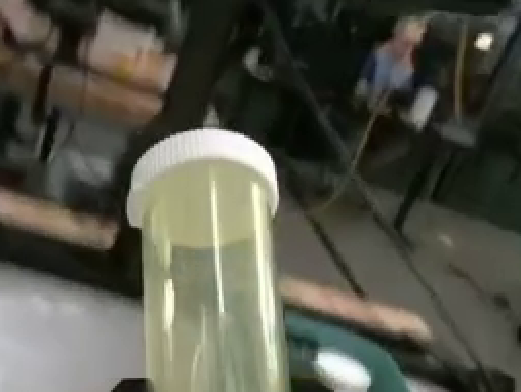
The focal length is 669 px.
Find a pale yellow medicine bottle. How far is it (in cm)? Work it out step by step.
Position in the image: (214, 324)
Opposite edges: (144, 336), (283, 326)
Size in pixels = sqrt((283 - 144)^2 + (336 - 326)^2) = 139 px
Actual size ≈ 2.1 cm
Depth = focal length * actual size / size in pixels = 669 * 2.1 / 139 = 10.1 cm
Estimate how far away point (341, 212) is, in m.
4.162
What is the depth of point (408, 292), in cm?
337.8
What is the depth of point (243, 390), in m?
0.091
